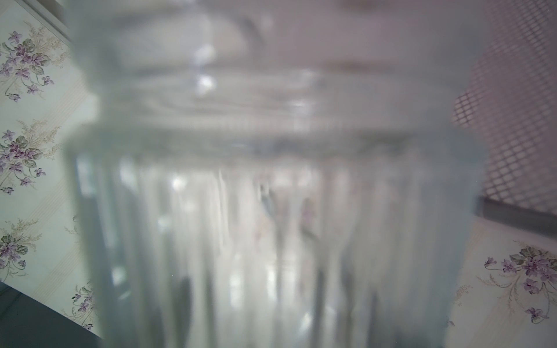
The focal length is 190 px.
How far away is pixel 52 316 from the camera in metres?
0.498

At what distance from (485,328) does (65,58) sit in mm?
1026

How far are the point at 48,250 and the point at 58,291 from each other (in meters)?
0.105

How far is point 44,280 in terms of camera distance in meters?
0.492

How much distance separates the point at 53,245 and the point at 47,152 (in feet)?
0.721

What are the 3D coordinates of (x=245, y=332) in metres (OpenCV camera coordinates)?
(-0.025, 0.127, 0.165)

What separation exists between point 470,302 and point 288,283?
1.479 ft

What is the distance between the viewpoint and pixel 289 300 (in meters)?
0.074

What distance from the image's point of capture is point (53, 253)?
49.3 centimetres

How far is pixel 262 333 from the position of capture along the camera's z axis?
0.060 meters

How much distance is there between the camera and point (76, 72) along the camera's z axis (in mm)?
471

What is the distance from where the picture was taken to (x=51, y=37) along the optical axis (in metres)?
0.456

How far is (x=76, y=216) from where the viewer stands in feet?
1.639

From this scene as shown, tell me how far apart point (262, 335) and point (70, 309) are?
0.760 m

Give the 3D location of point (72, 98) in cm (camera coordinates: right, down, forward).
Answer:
(-49.4, -16.8, 47.4)

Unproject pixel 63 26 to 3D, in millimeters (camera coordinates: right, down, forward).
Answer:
(-482, -310, 444)

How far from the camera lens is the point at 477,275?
40.1 centimetres
